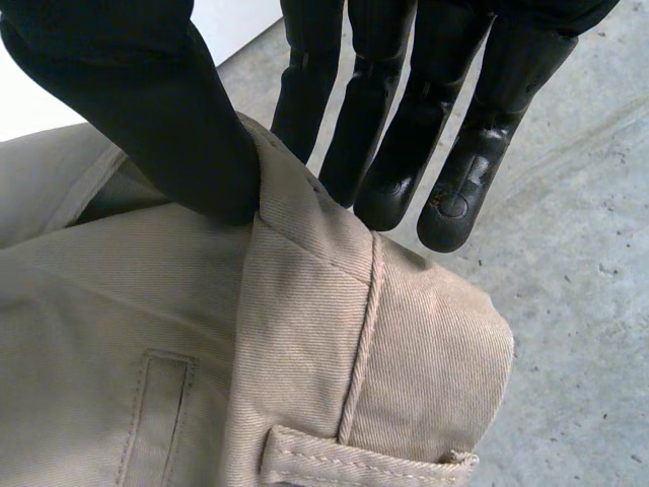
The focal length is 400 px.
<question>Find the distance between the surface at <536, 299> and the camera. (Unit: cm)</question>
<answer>60.0</answer>
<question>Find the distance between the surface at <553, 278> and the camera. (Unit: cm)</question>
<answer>59.8</answer>
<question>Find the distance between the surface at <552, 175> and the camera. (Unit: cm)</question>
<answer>62.2</answer>
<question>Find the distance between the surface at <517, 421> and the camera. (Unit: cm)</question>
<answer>57.7</answer>
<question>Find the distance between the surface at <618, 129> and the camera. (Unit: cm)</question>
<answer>59.6</answer>
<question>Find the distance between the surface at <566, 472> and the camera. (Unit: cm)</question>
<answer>54.6</answer>
